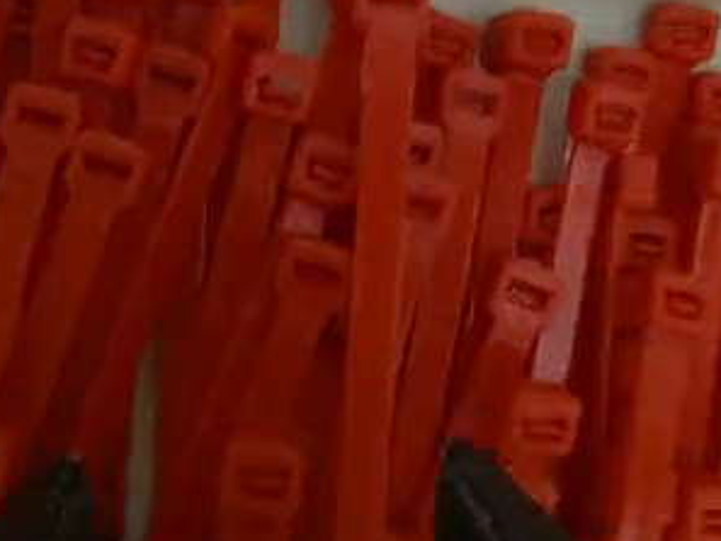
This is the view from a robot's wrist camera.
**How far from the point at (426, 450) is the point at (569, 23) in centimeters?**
5.9

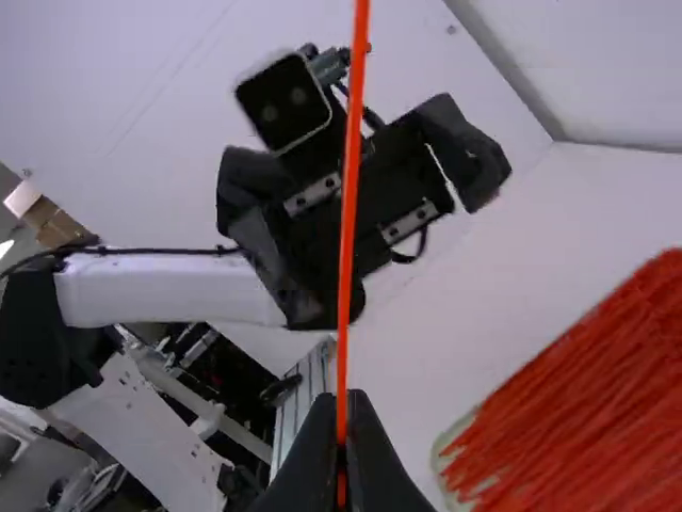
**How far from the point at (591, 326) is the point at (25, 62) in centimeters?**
96.3

